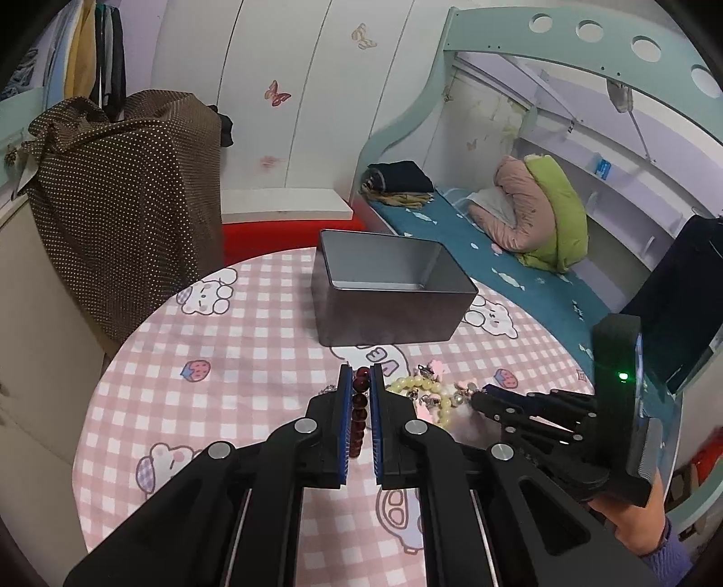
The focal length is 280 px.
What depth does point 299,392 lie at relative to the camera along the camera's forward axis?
0.688 ft

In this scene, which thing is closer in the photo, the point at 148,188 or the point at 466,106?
the point at 148,188

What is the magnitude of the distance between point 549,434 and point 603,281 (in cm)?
172.8

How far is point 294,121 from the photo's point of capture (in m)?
1.110

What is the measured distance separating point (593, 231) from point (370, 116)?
4.811ft

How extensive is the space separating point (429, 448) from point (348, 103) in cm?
148.2

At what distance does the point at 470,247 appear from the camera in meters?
1.196

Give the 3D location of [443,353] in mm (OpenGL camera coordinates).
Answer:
(82, -52, -277)

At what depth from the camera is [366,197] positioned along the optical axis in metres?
1.366

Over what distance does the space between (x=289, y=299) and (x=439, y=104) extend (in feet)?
5.179

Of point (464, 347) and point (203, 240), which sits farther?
point (203, 240)

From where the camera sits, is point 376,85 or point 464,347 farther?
point 376,85

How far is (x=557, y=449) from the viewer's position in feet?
0.425

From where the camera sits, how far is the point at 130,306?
56.7 cm

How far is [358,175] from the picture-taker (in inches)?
56.20

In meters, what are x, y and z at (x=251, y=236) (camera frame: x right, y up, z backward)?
(-0.466, 0.272, -1.076)

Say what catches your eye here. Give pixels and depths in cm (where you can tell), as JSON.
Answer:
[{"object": "pink checked tablecloth", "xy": [235, 361], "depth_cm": 21.4}, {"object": "dark red bead bracelet", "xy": [359, 409]}, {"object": "open grey metal tin", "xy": [389, 289]}]

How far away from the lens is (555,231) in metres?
1.123
